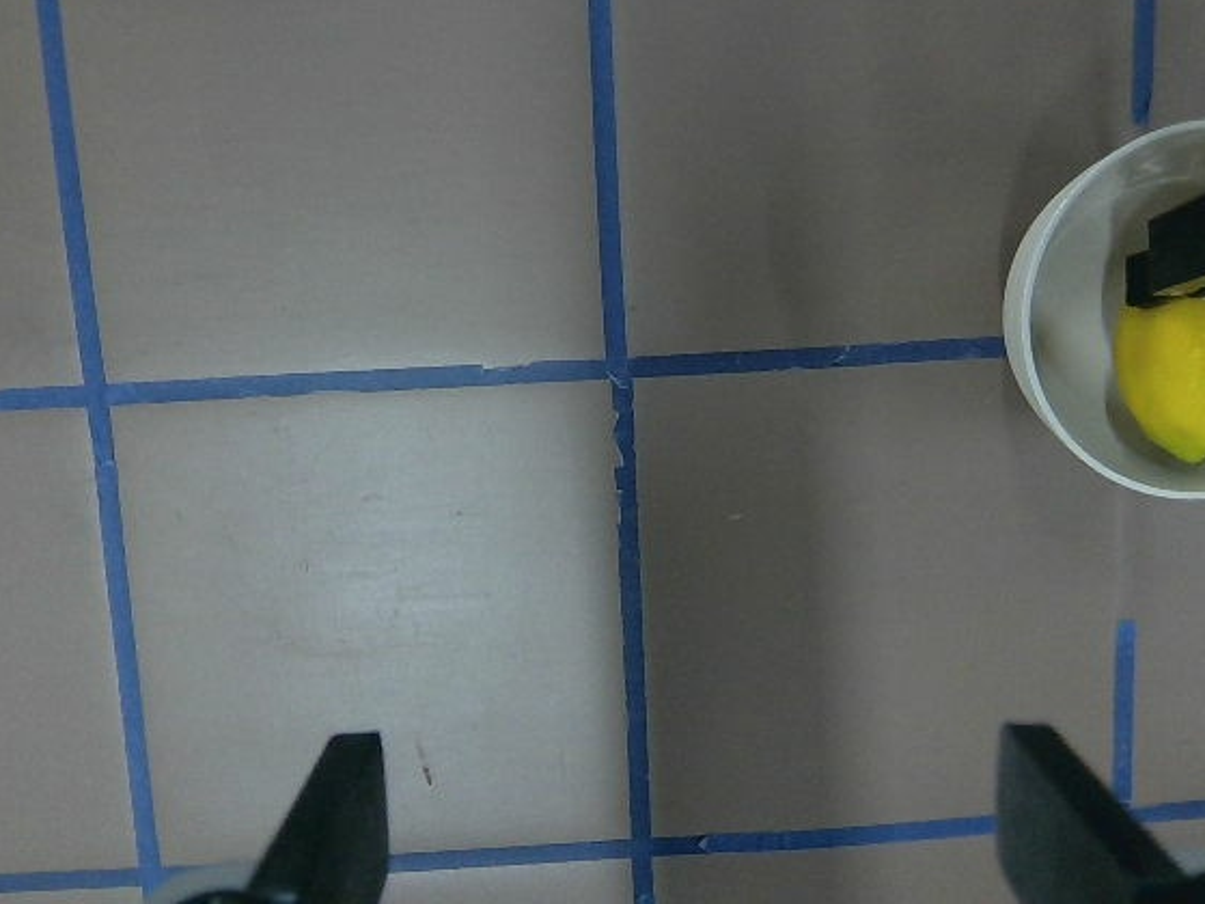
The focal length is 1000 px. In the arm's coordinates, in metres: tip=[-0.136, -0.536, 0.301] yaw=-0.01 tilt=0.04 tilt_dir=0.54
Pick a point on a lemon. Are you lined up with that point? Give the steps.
Lemon: at (1201, 363)
Going straight down, the gripper lands at: (615, 453)
Offset right in the picture: about 0.242 m
Offset up in the picture: about 0.040 m
Picture right, in the arm's axes = (cos(yaw), sin(yaw)) = (cos(-0.01), sin(-0.01)) = (1.000, -0.010)
Picture up, in the arm's axes = (-sin(yaw), cos(yaw)) = (0.010, 1.000)
Move = offset right * picture right + offset up * picture up = 0.242 * (1.000, -0.010) + 0.040 * (0.010, 1.000) = (0.242, 0.038) m
New position = tip + move = (-0.136, -0.536) + (0.242, 0.038) = (0.106, -0.498) m
Distance to move = sqrt(0.242^2 + 0.038^2) = 0.245 m
Lined up (within 0.02 m)? 0.245 >= 0.02, so no
